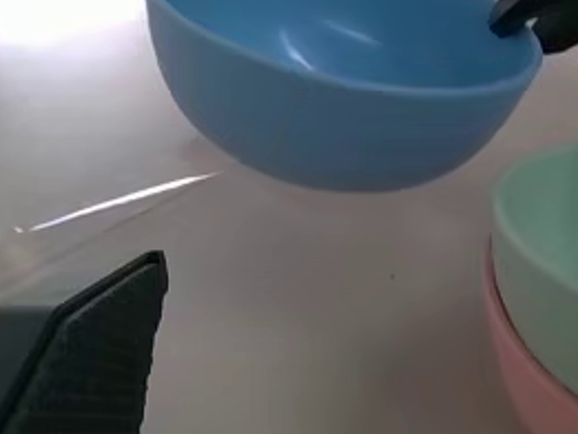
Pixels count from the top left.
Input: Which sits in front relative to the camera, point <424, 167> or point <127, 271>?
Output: point <127, 271>
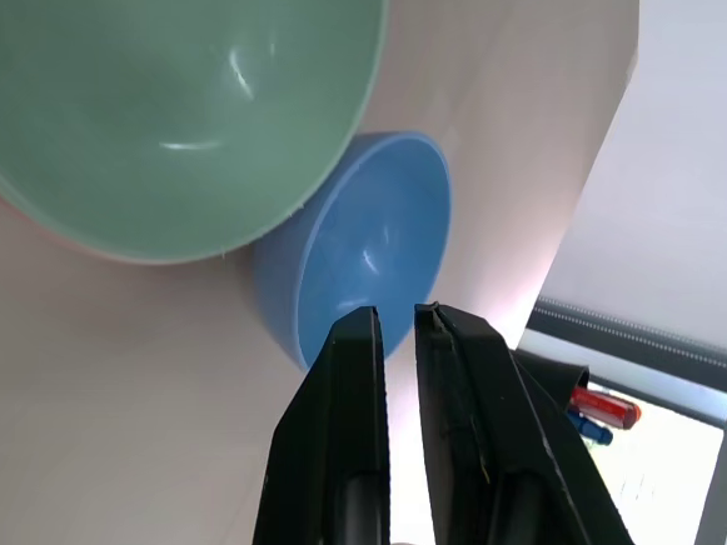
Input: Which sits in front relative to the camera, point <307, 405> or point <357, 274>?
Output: point <307, 405>
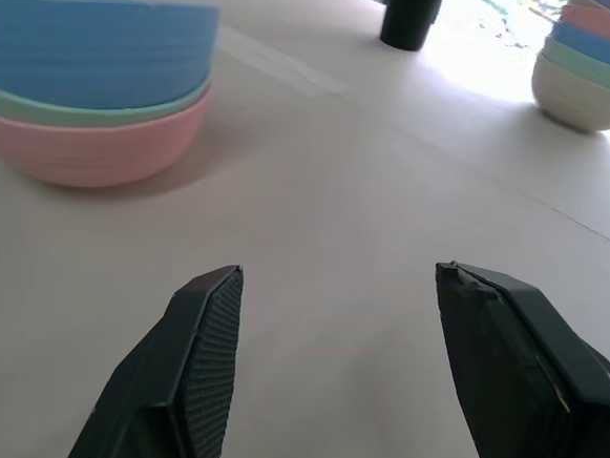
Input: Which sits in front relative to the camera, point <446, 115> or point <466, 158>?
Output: point <466, 158>
